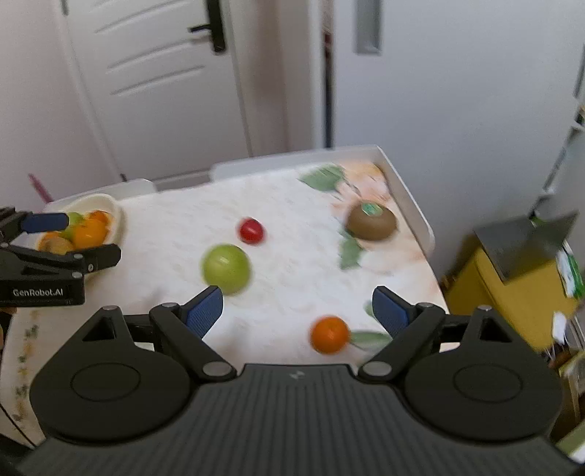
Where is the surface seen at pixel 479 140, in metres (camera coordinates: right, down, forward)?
(0.437, -0.201, 0.516)

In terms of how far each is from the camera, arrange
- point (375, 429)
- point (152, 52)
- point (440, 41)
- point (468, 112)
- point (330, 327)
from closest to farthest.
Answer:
1. point (375, 429)
2. point (330, 327)
3. point (440, 41)
4. point (468, 112)
5. point (152, 52)

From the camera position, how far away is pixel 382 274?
29.6 cm

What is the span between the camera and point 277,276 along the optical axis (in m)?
0.304

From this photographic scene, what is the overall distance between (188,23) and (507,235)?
143.6cm

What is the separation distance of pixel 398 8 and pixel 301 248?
0.402 m

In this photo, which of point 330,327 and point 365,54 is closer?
point 330,327

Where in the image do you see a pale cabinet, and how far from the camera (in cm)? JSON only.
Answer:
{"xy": [456, 73], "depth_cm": 39.3}

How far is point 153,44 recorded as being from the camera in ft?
2.828

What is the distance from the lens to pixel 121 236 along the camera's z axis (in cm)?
36.2

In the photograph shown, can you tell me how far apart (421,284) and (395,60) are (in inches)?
14.10

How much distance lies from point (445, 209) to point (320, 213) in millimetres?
492

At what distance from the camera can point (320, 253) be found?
32.4cm

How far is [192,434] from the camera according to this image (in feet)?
0.116

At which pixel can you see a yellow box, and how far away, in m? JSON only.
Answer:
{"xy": [508, 297], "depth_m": 0.570}

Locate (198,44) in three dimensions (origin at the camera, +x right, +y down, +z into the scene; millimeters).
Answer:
(-411, -761, 911)

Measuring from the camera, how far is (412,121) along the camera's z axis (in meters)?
0.467

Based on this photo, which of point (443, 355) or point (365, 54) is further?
point (365, 54)

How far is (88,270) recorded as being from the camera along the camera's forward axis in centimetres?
14.8
